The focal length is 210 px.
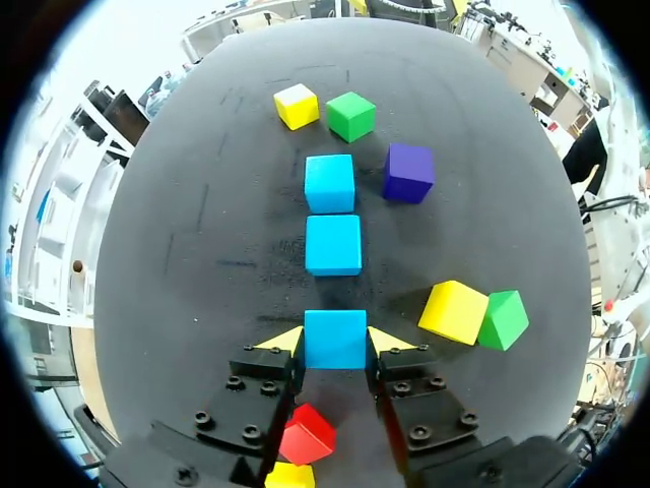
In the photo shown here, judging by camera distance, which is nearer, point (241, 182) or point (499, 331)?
point (499, 331)

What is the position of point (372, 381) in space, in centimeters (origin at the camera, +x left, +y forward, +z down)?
(-1.7, 8.1, 5.9)

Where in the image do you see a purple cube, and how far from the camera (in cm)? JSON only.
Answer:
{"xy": [408, 171], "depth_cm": 12.6}

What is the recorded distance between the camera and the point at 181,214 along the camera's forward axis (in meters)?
0.161

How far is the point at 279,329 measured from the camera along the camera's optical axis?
0.437 feet

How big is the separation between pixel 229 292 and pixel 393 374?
0.125 meters

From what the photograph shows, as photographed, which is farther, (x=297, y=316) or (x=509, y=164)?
(x=509, y=164)

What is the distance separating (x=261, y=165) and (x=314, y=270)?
112mm

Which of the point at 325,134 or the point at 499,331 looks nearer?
the point at 499,331

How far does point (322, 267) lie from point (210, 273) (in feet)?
0.313

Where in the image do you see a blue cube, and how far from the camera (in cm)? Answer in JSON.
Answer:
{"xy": [335, 339], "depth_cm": 10.0}

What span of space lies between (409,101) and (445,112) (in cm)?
4.3

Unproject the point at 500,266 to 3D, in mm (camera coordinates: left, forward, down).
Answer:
(-135, 136, 15)

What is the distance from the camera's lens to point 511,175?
6.22 inches

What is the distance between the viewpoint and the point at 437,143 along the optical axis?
0.168m

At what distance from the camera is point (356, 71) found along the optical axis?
0.677 ft

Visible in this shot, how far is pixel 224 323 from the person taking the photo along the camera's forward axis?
0.135 metres

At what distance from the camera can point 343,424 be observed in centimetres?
11.2

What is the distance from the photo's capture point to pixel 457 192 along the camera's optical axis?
0.505 ft
